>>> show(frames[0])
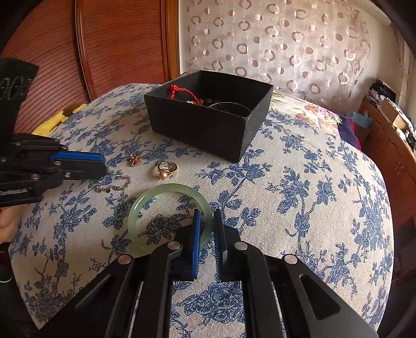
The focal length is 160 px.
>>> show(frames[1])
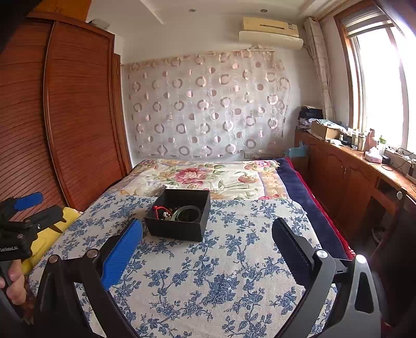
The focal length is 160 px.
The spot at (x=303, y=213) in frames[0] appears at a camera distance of 13.0 centimeters.
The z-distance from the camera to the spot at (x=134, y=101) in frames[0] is 28.6 centimeters.
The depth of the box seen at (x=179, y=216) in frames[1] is 38.1 centimeters.
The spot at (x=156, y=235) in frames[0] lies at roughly 12.0 centimeters from the camera.
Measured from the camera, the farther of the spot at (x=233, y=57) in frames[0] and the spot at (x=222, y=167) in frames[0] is the spot at (x=233, y=57) in frames[0].
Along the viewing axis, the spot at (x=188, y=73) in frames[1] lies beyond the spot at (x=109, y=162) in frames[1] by 62.0 centimeters.
